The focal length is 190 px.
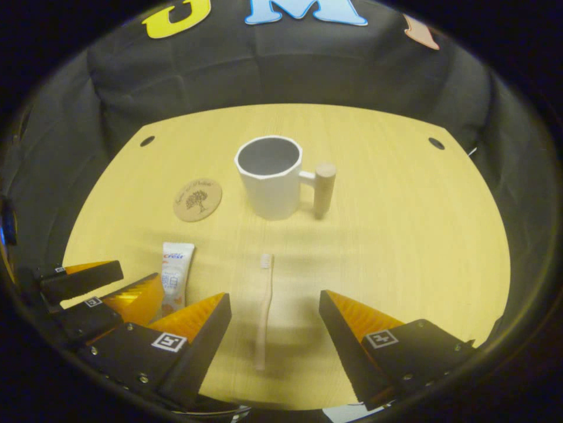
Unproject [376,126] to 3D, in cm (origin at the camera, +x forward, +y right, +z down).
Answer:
(40.4, 25.2, -25.4)

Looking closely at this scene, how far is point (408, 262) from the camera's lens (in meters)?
0.20

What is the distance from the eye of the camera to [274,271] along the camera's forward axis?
20.8 cm

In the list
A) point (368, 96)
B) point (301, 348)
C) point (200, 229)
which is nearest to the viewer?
point (301, 348)

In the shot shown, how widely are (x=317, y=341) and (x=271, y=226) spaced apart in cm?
17.1

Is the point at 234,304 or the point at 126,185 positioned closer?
the point at 234,304

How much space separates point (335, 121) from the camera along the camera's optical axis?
1.337 ft

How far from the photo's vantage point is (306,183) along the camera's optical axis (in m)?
0.20

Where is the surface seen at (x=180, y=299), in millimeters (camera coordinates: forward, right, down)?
(173, -116, 116)

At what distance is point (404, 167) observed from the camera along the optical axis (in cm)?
30.8

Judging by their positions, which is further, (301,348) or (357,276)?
(357,276)

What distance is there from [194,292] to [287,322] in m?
0.12

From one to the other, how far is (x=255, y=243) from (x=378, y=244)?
0.16 meters

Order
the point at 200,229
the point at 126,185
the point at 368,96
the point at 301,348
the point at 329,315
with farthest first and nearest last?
the point at 368,96 > the point at 126,185 > the point at 200,229 > the point at 301,348 > the point at 329,315

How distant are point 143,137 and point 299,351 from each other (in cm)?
70.7

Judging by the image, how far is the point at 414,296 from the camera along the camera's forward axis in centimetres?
17.4

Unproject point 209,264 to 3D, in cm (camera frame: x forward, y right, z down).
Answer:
(21.3, -8.9, 7.4)

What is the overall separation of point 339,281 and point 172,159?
40.0 cm

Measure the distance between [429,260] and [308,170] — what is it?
0.25 metres

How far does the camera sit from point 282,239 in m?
0.23

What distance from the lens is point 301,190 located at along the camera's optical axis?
27.7 cm

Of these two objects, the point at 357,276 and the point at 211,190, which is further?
the point at 211,190

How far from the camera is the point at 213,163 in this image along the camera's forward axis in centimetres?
32.2
